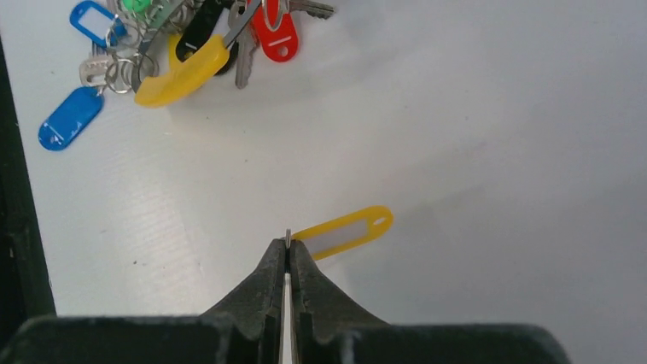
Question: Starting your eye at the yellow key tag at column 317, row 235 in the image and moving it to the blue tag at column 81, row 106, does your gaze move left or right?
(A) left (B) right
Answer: (A)

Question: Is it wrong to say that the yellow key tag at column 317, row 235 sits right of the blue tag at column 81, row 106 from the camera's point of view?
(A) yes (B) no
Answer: (B)

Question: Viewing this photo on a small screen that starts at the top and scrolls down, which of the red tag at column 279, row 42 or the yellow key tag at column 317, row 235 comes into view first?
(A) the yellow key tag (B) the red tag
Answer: (B)

